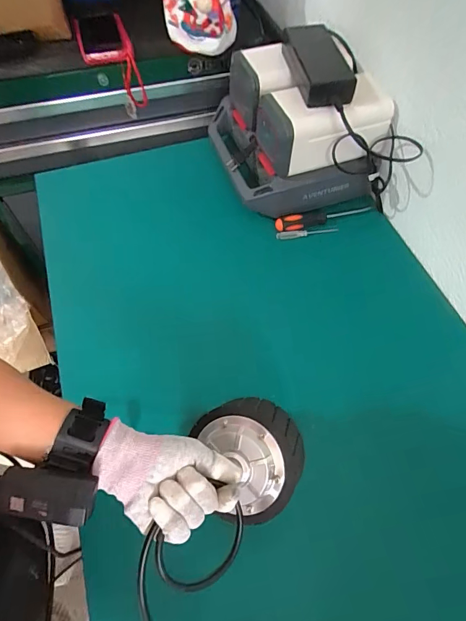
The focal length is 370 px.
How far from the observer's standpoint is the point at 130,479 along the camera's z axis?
0.32 m

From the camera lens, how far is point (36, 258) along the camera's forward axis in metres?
0.96

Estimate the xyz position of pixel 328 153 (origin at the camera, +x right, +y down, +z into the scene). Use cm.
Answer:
(15.7, -25.5, 60.5)

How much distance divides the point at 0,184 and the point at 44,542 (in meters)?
0.75

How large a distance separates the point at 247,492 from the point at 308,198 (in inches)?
18.97

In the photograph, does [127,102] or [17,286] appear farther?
[17,286]

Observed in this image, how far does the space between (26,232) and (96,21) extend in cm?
47.4

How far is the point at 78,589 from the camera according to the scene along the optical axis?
31.40 inches

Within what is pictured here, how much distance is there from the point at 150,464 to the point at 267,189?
18.77 inches

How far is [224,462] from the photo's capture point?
345 mm

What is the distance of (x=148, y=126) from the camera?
2.709ft

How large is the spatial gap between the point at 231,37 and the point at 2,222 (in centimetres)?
66.5

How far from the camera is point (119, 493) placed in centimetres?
31.5

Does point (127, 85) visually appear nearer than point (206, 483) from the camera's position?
No

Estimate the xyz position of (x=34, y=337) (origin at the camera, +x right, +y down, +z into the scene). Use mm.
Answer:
(-535, 74, 1011)

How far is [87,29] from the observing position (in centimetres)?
77.4

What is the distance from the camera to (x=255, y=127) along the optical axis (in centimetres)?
65.9

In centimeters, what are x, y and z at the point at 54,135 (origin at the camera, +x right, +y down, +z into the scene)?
(-36.6, -35.8, 77.3)

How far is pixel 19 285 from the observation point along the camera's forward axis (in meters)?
1.03

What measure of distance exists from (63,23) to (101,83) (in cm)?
11.3

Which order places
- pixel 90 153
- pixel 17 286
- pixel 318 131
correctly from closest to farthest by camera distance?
pixel 318 131, pixel 90 153, pixel 17 286

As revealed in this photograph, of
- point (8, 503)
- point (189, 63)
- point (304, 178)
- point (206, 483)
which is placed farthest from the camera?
point (189, 63)

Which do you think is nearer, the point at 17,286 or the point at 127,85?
the point at 127,85
